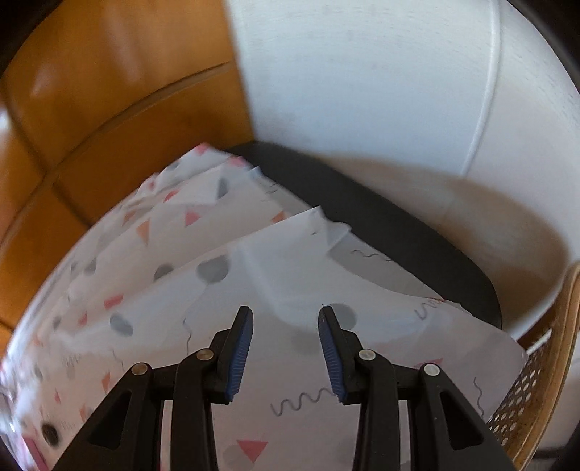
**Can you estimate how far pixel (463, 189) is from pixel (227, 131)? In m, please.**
0.420m

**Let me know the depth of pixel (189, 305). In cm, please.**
18.9cm

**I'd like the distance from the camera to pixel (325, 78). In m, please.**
0.235m

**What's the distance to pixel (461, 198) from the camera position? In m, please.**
0.200m

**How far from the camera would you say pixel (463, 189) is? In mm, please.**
192mm

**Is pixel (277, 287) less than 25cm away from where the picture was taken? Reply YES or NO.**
YES

